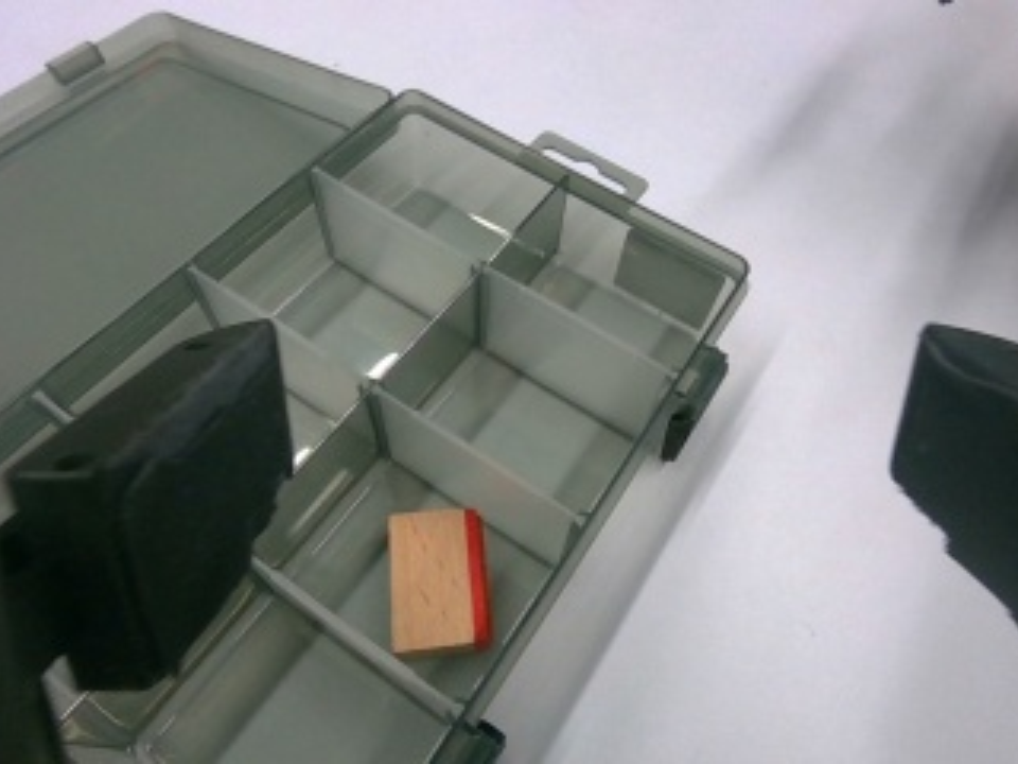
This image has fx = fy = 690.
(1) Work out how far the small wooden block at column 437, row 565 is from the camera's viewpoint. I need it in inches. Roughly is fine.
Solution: About 7 in
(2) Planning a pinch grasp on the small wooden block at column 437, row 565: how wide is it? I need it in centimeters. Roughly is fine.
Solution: About 2 cm
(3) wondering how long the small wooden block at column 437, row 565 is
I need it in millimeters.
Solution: About 35 mm
